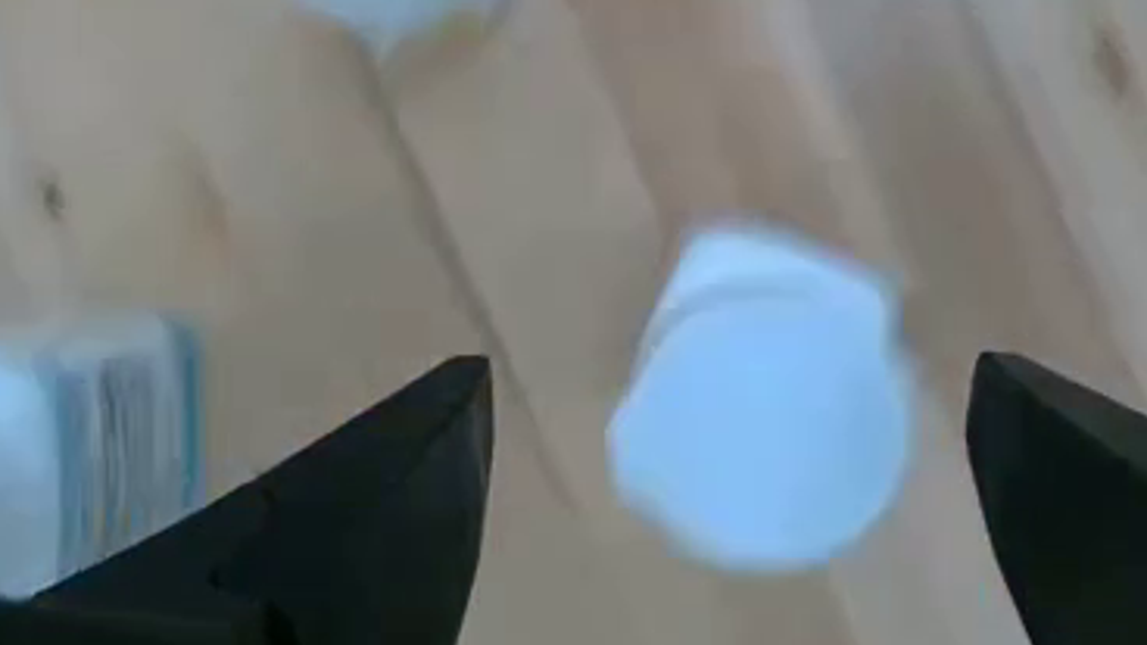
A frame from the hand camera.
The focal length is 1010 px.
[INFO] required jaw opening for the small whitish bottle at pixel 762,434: 4.0 cm
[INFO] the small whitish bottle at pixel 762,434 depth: 13.8 cm
